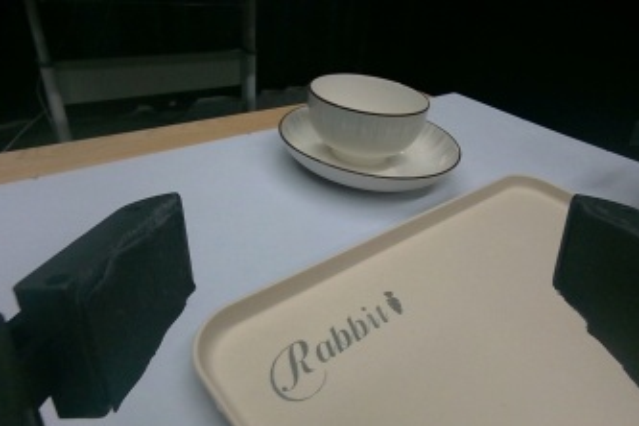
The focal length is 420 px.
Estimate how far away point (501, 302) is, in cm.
28.3
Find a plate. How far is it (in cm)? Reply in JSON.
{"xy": [428, 160], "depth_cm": 43.3}
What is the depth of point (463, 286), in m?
0.292
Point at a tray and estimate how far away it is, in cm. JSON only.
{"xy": [415, 354], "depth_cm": 23.7}
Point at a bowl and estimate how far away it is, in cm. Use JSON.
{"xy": [350, 112], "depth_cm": 34.9}
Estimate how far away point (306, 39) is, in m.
2.202
